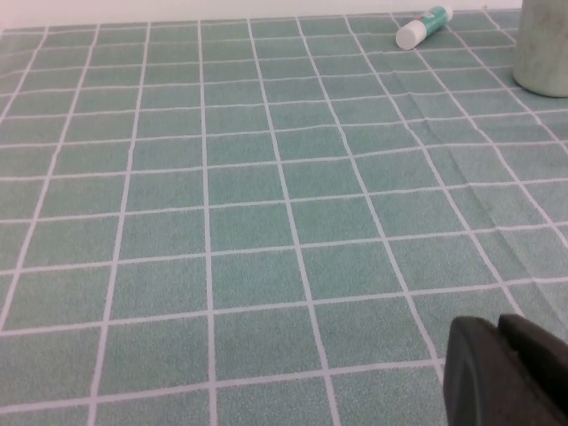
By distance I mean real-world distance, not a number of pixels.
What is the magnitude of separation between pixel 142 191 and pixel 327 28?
0.960 ft

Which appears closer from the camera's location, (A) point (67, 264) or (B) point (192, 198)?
(A) point (67, 264)

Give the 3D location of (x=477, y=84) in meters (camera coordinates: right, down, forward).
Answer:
(0.156, -0.109, 0.442)

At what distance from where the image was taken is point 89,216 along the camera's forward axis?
0.314m

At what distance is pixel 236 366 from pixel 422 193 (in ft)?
0.536

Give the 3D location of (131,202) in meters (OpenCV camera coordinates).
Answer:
(-0.092, -0.009, 0.323)

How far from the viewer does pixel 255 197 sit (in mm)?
328

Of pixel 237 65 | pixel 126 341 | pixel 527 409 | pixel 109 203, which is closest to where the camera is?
pixel 527 409

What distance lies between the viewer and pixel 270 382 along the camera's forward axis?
230 mm

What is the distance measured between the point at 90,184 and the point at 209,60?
0.627 feet

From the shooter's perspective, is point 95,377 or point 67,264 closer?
point 95,377

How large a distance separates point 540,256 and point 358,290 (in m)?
0.102

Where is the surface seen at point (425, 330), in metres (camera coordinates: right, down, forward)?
(0.065, 0.052, 0.251)

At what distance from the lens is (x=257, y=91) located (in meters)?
0.434

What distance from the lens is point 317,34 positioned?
20.59 inches

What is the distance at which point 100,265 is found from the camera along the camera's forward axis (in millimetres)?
283

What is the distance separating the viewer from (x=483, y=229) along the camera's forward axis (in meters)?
0.305

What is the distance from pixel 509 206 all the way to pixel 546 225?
23 millimetres

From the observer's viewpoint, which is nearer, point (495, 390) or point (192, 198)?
point (495, 390)

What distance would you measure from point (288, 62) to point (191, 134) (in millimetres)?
138

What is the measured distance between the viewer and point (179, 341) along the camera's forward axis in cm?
24.6

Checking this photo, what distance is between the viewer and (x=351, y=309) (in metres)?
0.260

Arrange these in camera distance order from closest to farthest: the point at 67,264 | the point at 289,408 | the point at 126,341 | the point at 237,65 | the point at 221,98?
1. the point at 289,408
2. the point at 126,341
3. the point at 67,264
4. the point at 221,98
5. the point at 237,65
